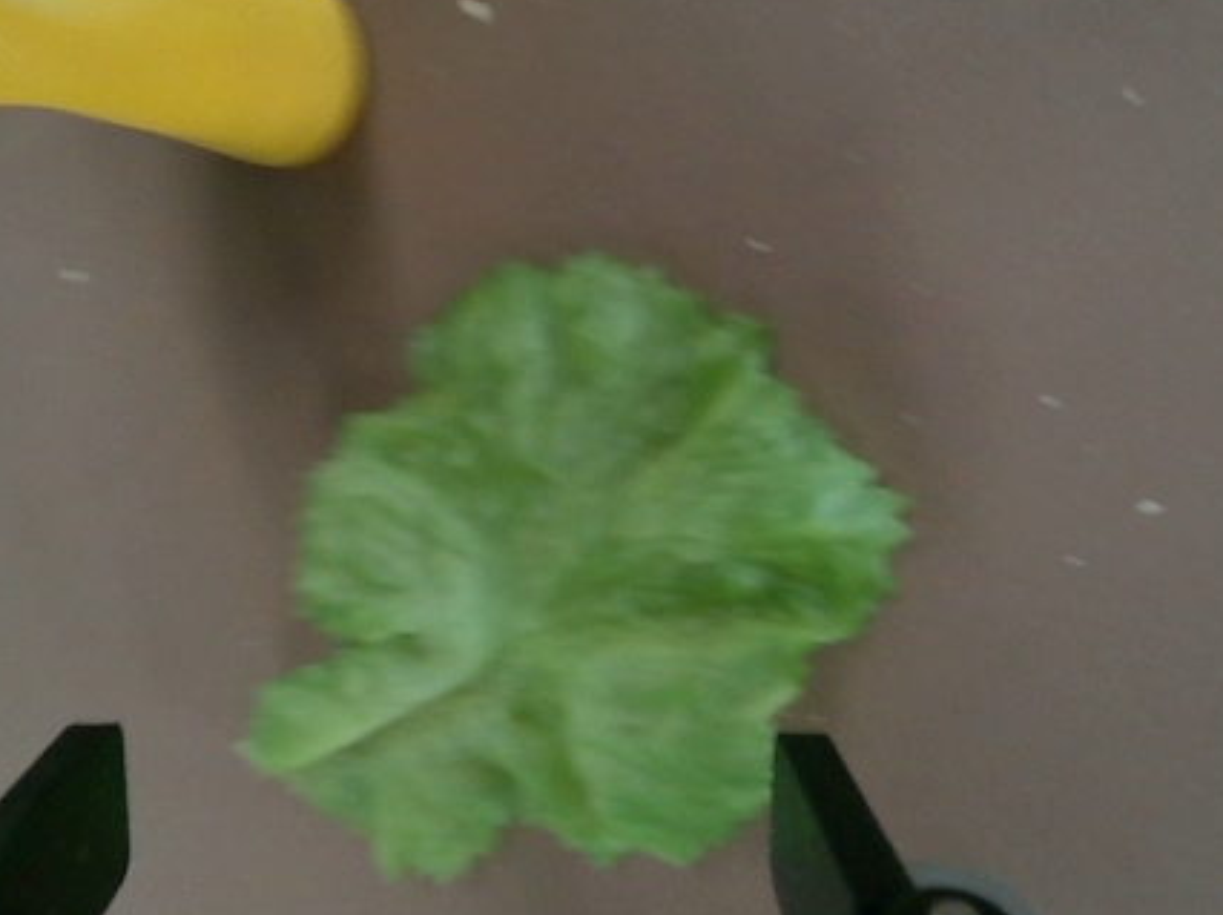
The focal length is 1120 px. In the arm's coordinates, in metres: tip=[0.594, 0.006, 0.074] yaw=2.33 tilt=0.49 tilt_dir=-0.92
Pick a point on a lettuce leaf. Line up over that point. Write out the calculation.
Lettuce leaf: pixel (587, 555)
Where the gripper would land: (632, 628)
Error right in the picture ≈ -0.011 m
Error up in the picture ≈ 0.013 m
Picture right, in the arm's axes = (cos(yaw), sin(yaw)) = (cos(2.33), sin(2.33)) = (-0.688, 0.725)
Picture up, in the arm's axes = (-sin(yaw), cos(yaw)) = (-0.725, -0.688)
Move = error right × picture right + error up × picture up = -0.011 × (-0.688, 0.725) + 0.013 × (-0.725, -0.688) = (-0.002, -0.017) m
Target = tip + move = (0.594, 0.006) + (-0.002, -0.017) = (0.592, -0.011) m
Distance to move = √((-0.002)² + (-0.017)²) = 0.017 m
Lined up already (within 0.02 m)? 0.017 < 0.02, so yes
